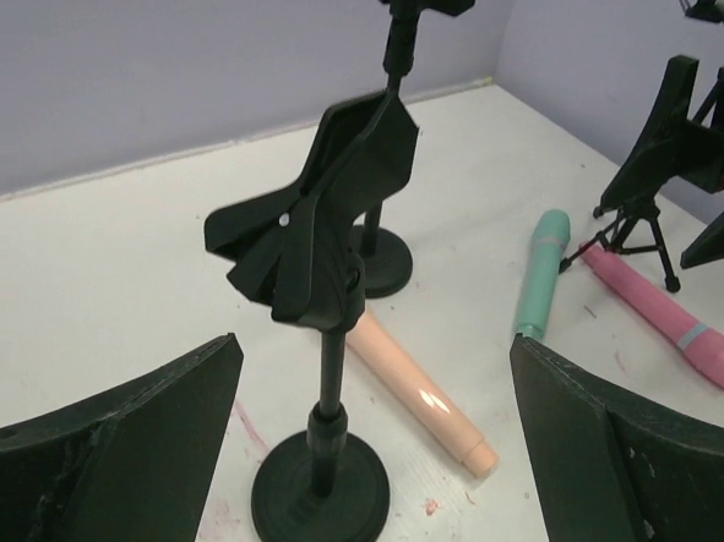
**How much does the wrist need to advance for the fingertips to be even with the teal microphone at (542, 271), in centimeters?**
29.3

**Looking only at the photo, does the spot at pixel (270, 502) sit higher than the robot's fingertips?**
no

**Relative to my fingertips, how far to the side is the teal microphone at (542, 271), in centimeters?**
right: 17.8

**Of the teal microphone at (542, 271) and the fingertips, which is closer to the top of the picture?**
the teal microphone at (542, 271)

